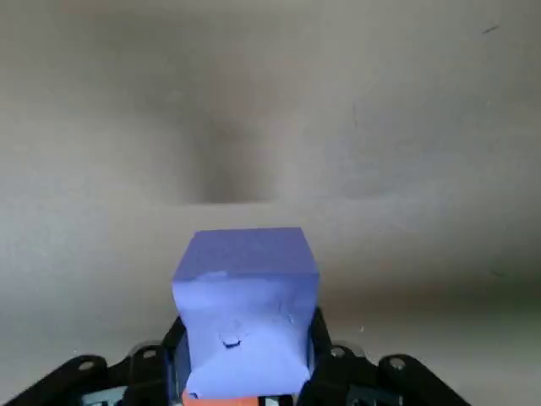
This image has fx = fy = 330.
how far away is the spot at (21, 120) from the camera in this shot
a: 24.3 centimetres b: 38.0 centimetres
a
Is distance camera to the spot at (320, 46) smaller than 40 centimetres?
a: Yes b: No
a
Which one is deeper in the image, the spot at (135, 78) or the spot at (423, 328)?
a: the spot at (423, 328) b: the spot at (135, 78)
a
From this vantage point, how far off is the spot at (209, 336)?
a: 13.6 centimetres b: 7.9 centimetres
a
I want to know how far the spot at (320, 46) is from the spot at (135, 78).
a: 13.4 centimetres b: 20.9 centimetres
a
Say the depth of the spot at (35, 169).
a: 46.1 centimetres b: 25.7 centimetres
b
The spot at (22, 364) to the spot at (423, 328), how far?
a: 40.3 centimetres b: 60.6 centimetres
a
